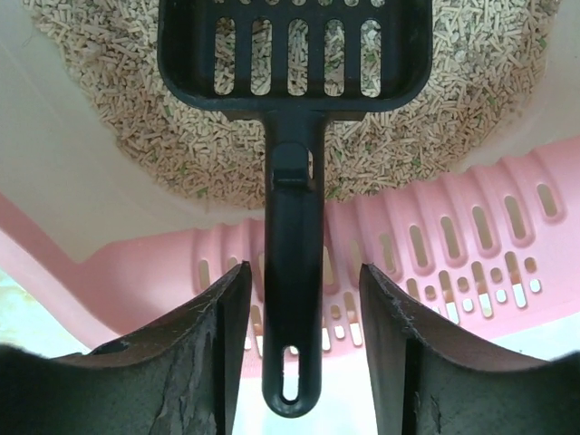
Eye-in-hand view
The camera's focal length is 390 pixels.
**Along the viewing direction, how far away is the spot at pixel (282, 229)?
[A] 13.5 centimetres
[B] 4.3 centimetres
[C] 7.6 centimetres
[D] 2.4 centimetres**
A

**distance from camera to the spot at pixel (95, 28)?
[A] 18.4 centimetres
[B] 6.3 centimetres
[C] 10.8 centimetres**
A

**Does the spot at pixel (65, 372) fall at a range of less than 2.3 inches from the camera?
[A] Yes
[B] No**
A

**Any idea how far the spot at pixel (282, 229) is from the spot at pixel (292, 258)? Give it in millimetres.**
11 millimetres

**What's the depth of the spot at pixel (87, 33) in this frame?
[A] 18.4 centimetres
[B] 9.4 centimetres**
A

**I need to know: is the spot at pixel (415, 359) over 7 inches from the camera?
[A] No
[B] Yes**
A

